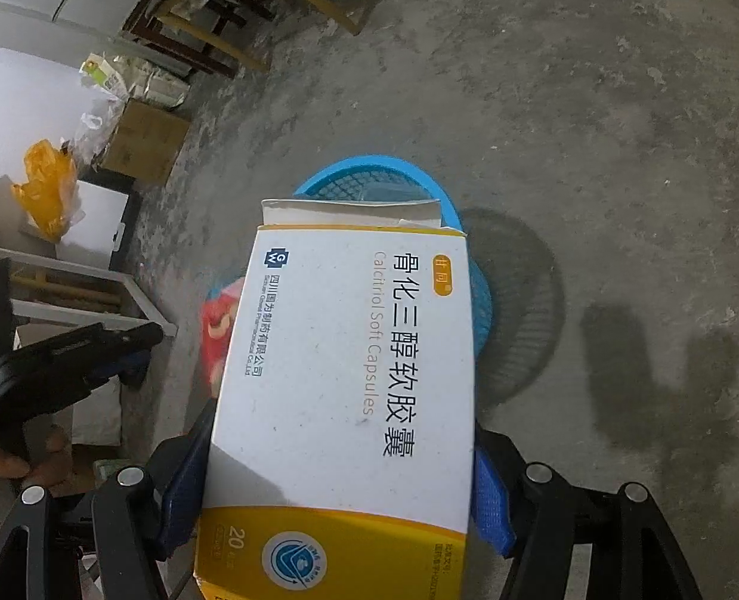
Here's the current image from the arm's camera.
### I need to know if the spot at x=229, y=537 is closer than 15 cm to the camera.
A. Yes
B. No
A

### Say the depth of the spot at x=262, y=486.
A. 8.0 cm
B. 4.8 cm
A

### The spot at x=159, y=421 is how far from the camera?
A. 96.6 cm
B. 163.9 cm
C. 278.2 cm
A

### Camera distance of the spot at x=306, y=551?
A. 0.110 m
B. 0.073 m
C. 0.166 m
B

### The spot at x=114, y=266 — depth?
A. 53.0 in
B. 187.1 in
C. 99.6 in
A

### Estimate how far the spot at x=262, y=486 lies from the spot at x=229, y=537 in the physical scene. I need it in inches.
0.7 in

